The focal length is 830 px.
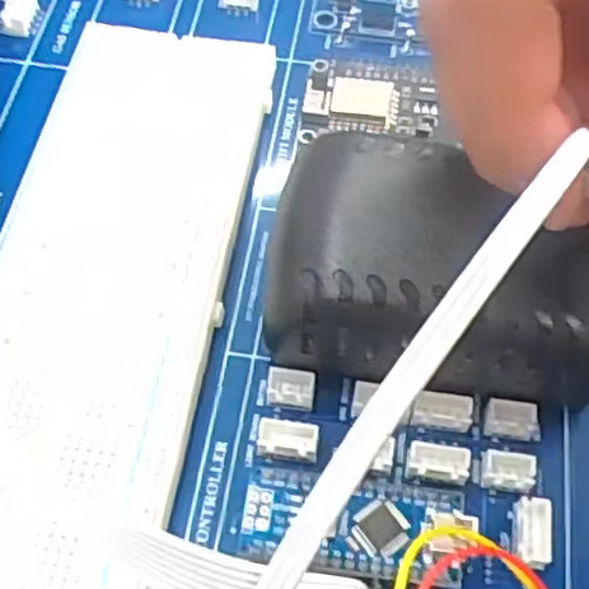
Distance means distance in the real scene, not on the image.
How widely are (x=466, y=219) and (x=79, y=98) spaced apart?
113mm

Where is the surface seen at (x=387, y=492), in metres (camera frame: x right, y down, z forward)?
(0.019, 0.041, 0.171)

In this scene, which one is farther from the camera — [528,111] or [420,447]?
[420,447]

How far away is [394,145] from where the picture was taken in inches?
7.18

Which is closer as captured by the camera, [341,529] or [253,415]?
[341,529]

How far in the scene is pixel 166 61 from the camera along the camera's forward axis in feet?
0.761

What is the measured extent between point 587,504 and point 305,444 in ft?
0.208

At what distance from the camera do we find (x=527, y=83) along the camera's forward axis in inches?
5.25

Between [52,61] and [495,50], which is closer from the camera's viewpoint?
[495,50]

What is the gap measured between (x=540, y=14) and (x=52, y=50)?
16.2cm

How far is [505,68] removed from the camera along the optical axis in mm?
132

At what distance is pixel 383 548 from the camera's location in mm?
165

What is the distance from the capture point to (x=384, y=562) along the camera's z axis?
164 millimetres

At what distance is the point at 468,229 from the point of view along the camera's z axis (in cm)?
18.4

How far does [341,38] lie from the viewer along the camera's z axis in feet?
0.802

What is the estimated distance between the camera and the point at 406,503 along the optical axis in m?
0.170

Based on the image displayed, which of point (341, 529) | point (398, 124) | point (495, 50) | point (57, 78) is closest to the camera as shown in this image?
point (495, 50)

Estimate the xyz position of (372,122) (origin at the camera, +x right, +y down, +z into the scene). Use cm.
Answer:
(2.0, -4.4, 21.2)

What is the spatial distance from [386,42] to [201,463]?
0.135m

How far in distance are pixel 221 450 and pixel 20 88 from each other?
0.123 m

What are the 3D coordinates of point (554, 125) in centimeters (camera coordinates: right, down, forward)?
(4.4, -2.9, 13.7)

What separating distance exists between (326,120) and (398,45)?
0.157 ft

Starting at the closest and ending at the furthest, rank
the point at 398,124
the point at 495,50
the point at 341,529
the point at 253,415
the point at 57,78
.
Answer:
the point at 495,50 < the point at 341,529 < the point at 253,415 < the point at 398,124 < the point at 57,78
